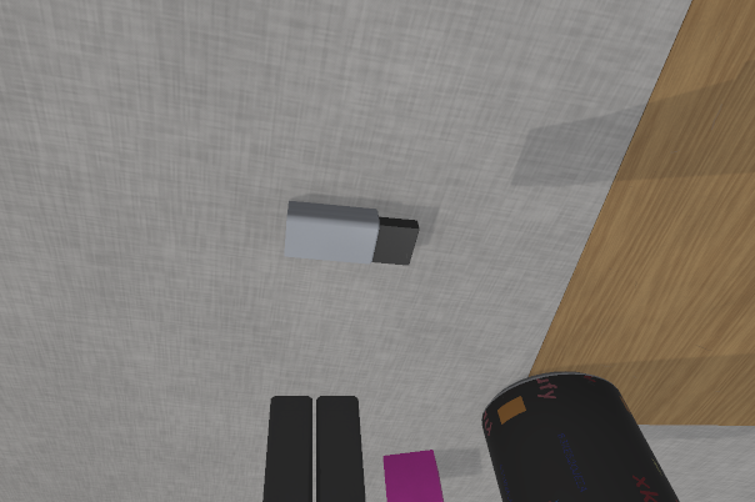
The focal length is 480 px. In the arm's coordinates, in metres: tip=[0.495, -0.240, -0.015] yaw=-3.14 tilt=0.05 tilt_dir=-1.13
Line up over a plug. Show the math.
Plug: pixel (348, 235)
Where the gripper would land: (319, 225)
Offset right in the picture ≈ 0.011 m
Offset up in the picture ≈ -0.004 m
Picture right, in the arm's axes = (cos(yaw), sin(yaw)) = (cos(-3.14), sin(-3.14)) = (-1.000, -0.002)
Picture up, in the arm's axes = (-sin(yaw), cos(yaw)) = (0.002, -1.000)
Move = offset right × picture right + offset up × picture up = 0.011 × (-1.000, -0.002) + (-0.004) × (0.002, -1.000) = (-0.011, 0.004) m
New position = tip + move = (0.495, -0.240) + (-0.011, 0.004) = (0.484, -0.236) m
Distance to move = √((-0.011)² + 0.004²) = 0.012 m
Lined up already (within 0.02 m)? 0.012 < 0.02, so yes
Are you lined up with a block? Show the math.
Block: pixel (414, 490)
Where the gripper would land: (319, 225)
Offset right in the picture ≈ 0.059 m
Offset up in the picture ≈ -0.184 m
Picture right, in the arm's axes = (cos(yaw), sin(yaw)) = (cos(-3.14), sin(-3.14)) = (-1.000, -0.002)
Picture up, in the arm's axes = (-sin(yaw), cos(yaw)) = (0.002, -1.000)
Move = offset right × picture right + offset up × picture up = 0.059 × (-1.000, -0.002) + (-0.184) × (0.002, -1.000) = (-0.059, 0.184) m
New position = tip + move = (0.495, -0.240) + (-0.059, 0.184) = (0.436, -0.056) m
Distance to move = √((-0.059)² + 0.184²) = 0.193 m
Lined up (within 0.02 m)? 0.193 ≥ 0.02, so no
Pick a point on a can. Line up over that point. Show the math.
Can: pixel (590, 497)
Where the gripper would land: (319, 225)
Offset right in the picture ≈ 0.114 m
Offset up in the picture ≈ -0.097 m
Picture right, in the arm's axes = (cos(yaw), sin(yaw)) = (cos(-3.14), sin(-3.14)) = (-1.000, -0.002)
Picture up, in the arm's axes = (-sin(yaw), cos(yaw)) = (0.002, -1.000)
Move = offset right × picture right + offset up × picture up = 0.114 × (-1.000, -0.002) + (-0.097) × (0.002, -1.000) = (-0.114, 0.097) m
New position = tip + move = (0.495, -0.240) + (-0.114, 0.097) = (0.381, -0.143) m
Distance to move = √((-0.114)² + 0.097²) = 0.150 m
Lined up already (within 0.02 m)? 0.150 ≥ 0.02, so no
